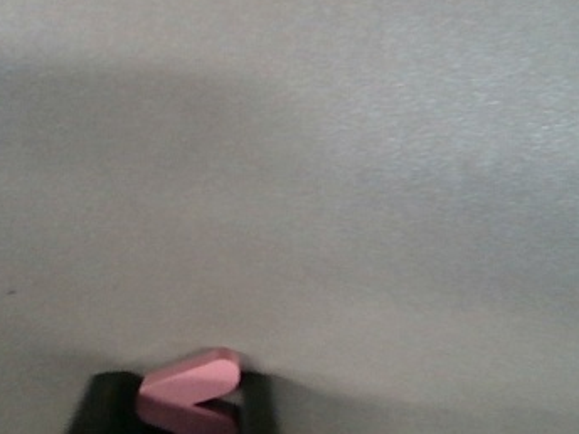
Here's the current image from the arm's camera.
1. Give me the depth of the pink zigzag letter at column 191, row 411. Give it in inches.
6.0 in
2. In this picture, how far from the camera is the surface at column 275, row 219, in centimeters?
15.5 cm
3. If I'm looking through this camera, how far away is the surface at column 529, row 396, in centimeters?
16.7 cm
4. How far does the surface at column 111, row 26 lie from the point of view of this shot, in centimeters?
14.5 cm
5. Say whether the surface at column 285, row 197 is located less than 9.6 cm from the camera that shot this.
No
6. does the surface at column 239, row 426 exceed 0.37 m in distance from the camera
No
